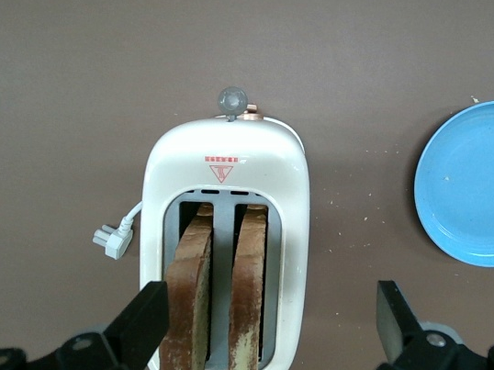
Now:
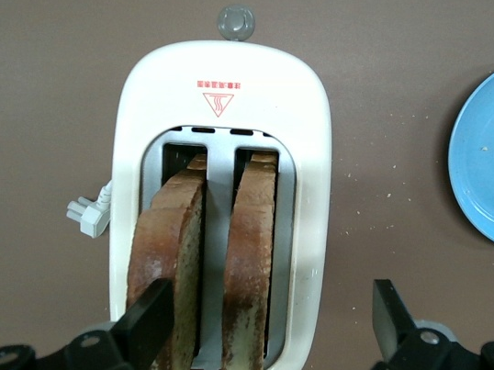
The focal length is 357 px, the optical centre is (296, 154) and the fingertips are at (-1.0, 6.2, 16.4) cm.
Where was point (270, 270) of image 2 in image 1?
[261, 305]
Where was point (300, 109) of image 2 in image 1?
[284, 175]
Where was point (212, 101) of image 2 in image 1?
[216, 171]
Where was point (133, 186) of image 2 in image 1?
[158, 235]
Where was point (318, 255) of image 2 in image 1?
[299, 284]
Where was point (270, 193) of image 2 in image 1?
[261, 245]
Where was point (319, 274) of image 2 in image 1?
[300, 297]
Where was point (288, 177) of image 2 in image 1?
[275, 226]
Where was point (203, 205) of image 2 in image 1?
[211, 247]
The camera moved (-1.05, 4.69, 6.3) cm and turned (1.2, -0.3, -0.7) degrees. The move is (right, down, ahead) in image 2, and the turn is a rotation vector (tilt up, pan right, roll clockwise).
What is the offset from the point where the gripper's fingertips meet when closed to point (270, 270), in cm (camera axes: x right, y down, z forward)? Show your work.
In image 1: (261, 305)
Lens distortion: small
Corrected for the turn = (261, 305) rotated by (-1.2, 0.3, 0.7) degrees = (261, 313)
Disparity in y = 313 − 270 = 43 px
Pixels from centre = 313 − 154 = 159 px
Depth = (focal length × move down − pixels from centre × move ahead) / disparity = (357 × 4.69 − 159 × 6.3) / 43 = (1674.33 − 1001.7) / 43 = 672.63 / 43 = 15.6 cm
Right of the camera = (x − centre x) × depth / focal length = (270 − 296) × 15.6 / 357 = -1.1 cm
Down from the camera = (y − centre y) × depth / focal length = (270 − 154) × 15.6 / 357 = 5.1 cm
Offset = (right, down, depth) − fingertips = (-1.1, 5.1, 15.6) − (-1.0, 6.2, 16.4) = (-0.1, -1.1, -0.8) cm
If I closed now, would that point be between the fingertips? maybe
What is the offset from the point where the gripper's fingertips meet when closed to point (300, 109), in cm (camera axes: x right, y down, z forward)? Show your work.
In image 1: (284, 175)
Lens distortion: small
Corrected for the turn = (284, 175) rotated by (-1.2, 0.3, 0.7) degrees = (286, 182)
Disparity in y = 182 − 109 = 73 px
Pixels from centre = 182 − 154 = 28 px
Depth = (focal length × move down − pixels from centre × move ahead) / disparity = (357 × 4.69 − 28 × 6.3) / 73 = (1674.33 − 176.4) / 73 = 1497.93 / 73 = 20.5 cm
Right of the camera = (x − centre x) × depth / focal length = (300 − 296) × 20.5 / 357 = 0.2 cm
Down from the camera = (y − centre y) × depth / focal length = (109 − 154) × 20.5 / 357 = -2.6 cm
Offset = (right, down, depth) − fingertips = (0.2, -2.6, 20.5) − (-1.0, 6.2, 16.4) = (1.2, -8.8, 4.1) cm
If I closed now, would that point be between the fingertips? no
